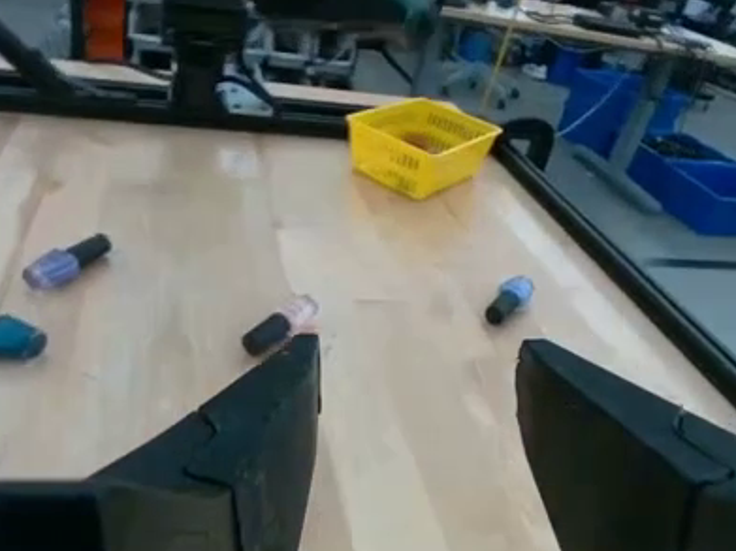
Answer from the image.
How far off is the point at <98, 281> from the point at <74, 377>, in m?
Answer:
0.093 meters
From this vantage point, how far off is the point at <74, 377>, in m?
Answer:
0.336 meters
how far away is the point at <98, 281> from the camera in this shot
Answer in m.
Answer:
0.410 meters
Depth to the point at <646, 222>, please. Answer in m.
Answer:
2.830 meters
